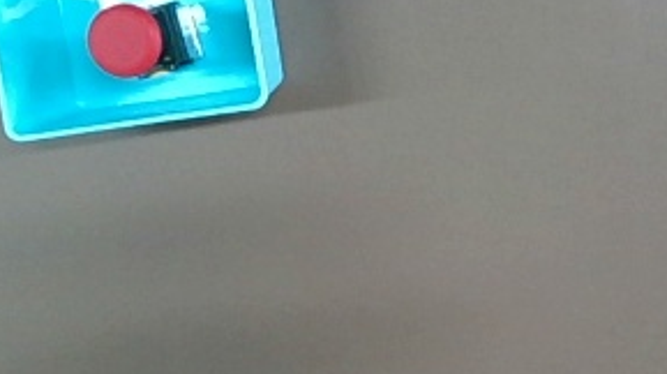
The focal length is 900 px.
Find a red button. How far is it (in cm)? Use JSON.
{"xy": [123, 31], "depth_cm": 46.3}
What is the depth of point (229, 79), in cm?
54.2
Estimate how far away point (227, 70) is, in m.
0.542
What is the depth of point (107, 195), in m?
0.551
